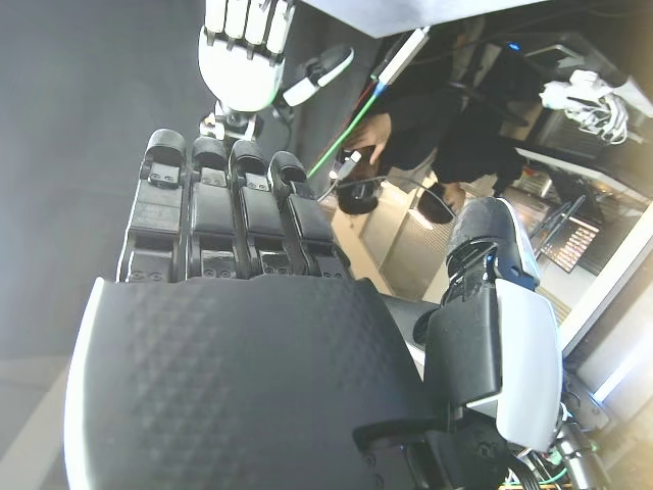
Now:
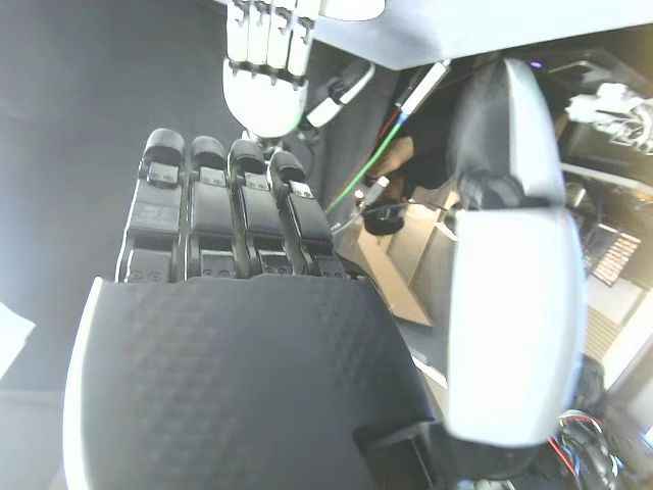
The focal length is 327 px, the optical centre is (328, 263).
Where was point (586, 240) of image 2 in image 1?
[549, 228]
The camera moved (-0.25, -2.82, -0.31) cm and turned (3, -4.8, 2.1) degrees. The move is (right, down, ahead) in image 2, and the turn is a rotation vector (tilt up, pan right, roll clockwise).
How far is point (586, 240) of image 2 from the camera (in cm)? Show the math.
Same point in image 1: (549, 228)
Lens distortion: too large to triangulate
Depth by eye ≈ 166.3 cm
